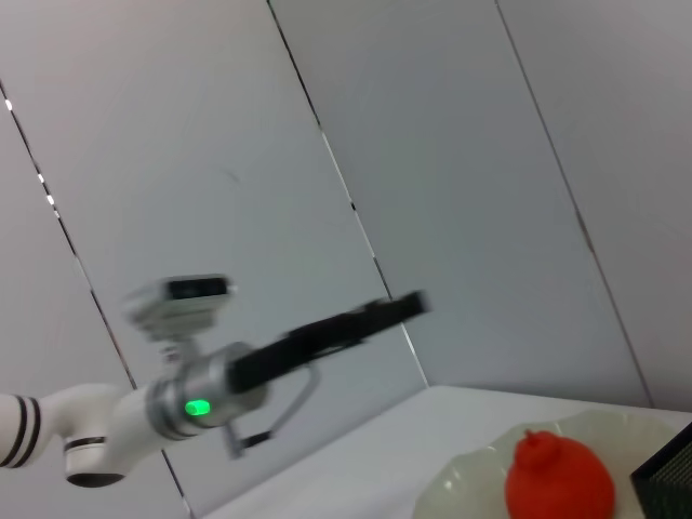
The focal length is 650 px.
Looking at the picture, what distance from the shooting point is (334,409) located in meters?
0.995

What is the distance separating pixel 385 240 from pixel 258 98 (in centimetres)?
28.7

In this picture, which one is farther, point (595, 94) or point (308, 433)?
point (308, 433)

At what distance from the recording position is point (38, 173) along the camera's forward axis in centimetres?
85.7

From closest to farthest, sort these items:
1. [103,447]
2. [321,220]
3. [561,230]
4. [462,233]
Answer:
[103,447]
[561,230]
[462,233]
[321,220]

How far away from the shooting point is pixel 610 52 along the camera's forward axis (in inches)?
23.35

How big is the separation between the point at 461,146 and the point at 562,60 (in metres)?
0.180

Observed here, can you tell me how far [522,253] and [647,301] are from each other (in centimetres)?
15.6

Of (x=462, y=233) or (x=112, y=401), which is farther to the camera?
(x=462, y=233)

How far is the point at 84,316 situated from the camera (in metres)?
0.861

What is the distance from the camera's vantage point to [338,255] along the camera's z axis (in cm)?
101.9

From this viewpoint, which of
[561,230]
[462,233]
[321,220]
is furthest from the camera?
[321,220]

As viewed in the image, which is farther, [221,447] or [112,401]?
[221,447]

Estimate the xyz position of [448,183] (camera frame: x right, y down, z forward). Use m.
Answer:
(0.121, -0.099, 0.834)

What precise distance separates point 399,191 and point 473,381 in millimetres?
296

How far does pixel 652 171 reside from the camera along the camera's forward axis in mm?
602

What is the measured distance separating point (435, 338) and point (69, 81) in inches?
24.69

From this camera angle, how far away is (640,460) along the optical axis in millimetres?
529

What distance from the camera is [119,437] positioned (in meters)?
0.568

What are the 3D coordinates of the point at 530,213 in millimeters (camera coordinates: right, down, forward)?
(200, -54, 742)

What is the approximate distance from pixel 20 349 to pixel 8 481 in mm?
161

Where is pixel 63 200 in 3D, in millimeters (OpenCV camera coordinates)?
(-379, -79, 864)

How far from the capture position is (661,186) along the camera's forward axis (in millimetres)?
601
